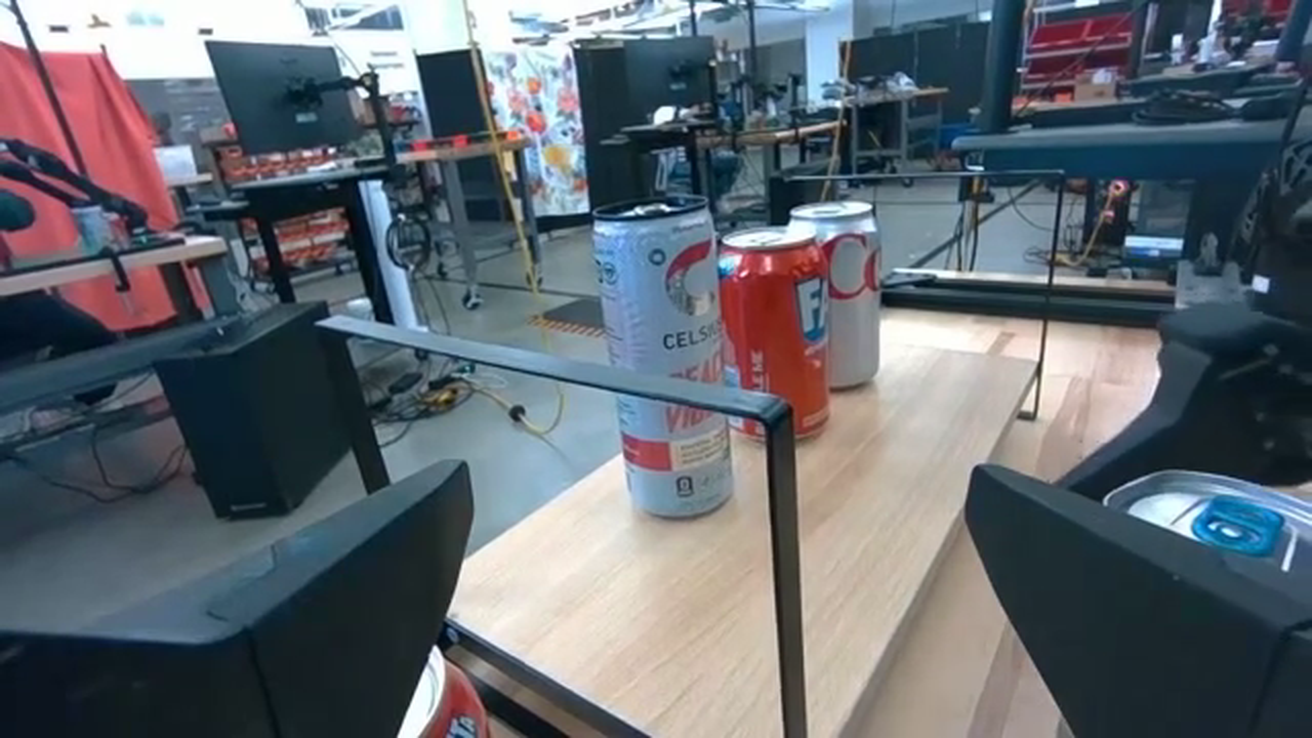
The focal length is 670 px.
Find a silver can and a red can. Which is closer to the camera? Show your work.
Silver can: pixel (835, 222), depth ≈ 43.4 cm
Red can: pixel (771, 259), depth ≈ 37.6 cm
Depths: 37.6 < 43.4
Closer to the camera: red can
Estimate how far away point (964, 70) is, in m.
4.001
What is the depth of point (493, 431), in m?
2.813
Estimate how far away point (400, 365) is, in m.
3.740
